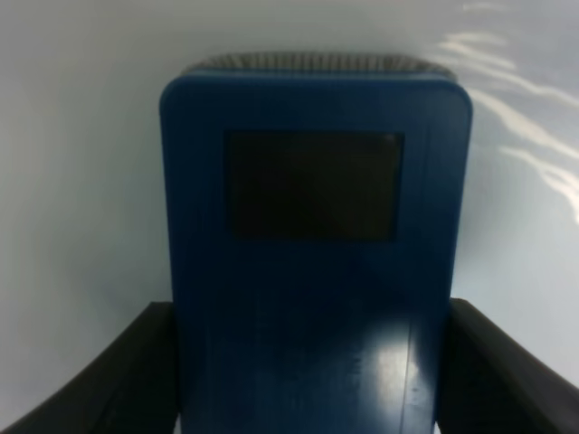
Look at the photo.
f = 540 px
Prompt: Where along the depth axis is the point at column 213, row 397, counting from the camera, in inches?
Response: 4.4 inches.

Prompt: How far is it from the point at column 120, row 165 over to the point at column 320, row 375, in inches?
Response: 2.6 inches.

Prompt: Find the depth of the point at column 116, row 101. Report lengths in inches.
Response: 4.8 inches.

